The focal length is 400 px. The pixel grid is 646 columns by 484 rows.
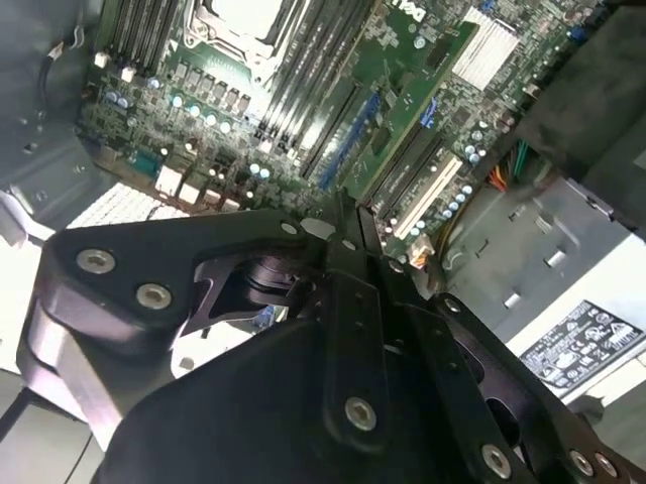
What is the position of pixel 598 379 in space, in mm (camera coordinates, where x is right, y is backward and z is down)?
(183, -261, 93)

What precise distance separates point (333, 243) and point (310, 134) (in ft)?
0.734

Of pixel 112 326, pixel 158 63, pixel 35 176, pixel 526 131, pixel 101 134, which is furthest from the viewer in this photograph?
pixel 101 134

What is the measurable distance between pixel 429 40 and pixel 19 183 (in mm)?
285

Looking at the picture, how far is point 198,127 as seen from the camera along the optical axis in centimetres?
33.1

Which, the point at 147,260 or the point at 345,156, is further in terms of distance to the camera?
the point at 345,156

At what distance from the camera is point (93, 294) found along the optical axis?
0.067 meters

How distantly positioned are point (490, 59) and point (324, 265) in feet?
0.821

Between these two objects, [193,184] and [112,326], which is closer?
[112,326]

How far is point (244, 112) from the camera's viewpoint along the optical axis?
32.3 centimetres

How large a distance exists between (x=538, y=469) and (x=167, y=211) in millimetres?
300

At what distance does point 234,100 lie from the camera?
315mm

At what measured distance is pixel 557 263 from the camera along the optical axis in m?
0.242

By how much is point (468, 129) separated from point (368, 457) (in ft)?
1.027

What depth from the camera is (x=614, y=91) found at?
0.228m

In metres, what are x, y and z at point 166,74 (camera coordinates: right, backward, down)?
(-0.121, -0.309, -0.129)

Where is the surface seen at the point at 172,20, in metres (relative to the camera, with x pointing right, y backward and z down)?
(-0.109, -0.290, -0.160)

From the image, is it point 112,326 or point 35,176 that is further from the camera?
point 35,176

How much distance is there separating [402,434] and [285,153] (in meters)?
0.292

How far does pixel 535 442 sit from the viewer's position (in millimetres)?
91

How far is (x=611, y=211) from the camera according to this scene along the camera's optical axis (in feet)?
0.728

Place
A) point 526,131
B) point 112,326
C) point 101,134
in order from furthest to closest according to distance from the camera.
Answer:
point 101,134
point 526,131
point 112,326

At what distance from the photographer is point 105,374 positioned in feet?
0.220
